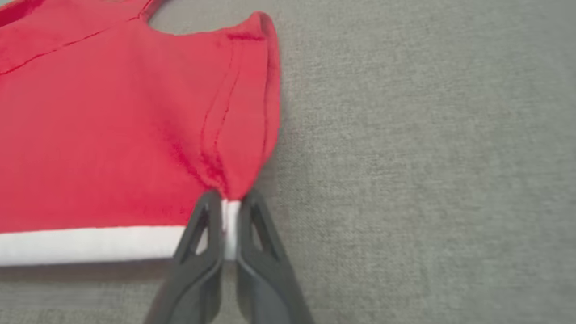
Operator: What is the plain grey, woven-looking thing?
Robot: It is the surface that everything else is resting on or above.
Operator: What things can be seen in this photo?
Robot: A red garment with a white band, a grey fabric-like surface and a pair of dark gripper fingers.
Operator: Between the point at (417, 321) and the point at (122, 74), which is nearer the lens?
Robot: the point at (417, 321)
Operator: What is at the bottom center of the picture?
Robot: Dark gripper fingers
